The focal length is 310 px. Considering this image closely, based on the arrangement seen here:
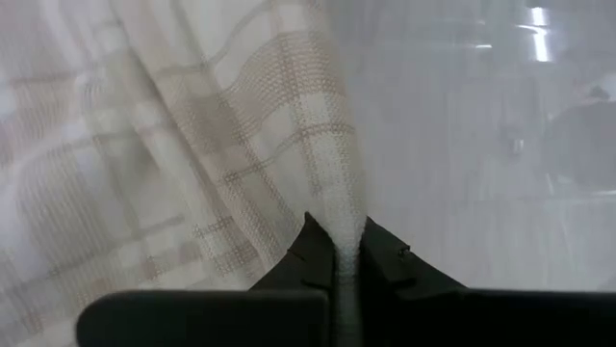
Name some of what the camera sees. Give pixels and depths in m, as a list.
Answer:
- towel (339, 222): 0.086 m

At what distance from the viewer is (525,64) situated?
0.181 meters

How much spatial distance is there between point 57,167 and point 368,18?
16.0cm

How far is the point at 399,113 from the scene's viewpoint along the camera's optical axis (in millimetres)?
161

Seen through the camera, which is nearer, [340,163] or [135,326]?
[135,326]

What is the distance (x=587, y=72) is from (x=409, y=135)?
0.425 ft

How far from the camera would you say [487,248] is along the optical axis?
0.163 m

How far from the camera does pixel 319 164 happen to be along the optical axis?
0.295 feet

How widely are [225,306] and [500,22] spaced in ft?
0.709

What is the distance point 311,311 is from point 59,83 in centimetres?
16.5

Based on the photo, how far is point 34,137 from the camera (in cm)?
13.4

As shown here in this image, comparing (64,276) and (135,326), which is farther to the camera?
(64,276)

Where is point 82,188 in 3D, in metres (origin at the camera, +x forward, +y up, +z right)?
(0.129, -0.005, -0.095)

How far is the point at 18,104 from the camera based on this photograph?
0.136m

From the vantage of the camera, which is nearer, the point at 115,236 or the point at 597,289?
the point at 115,236

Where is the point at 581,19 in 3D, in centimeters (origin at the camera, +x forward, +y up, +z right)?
(19.3, 9.8, 16.9)

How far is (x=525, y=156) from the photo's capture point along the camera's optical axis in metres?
0.174

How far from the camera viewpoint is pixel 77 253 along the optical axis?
0.129 meters
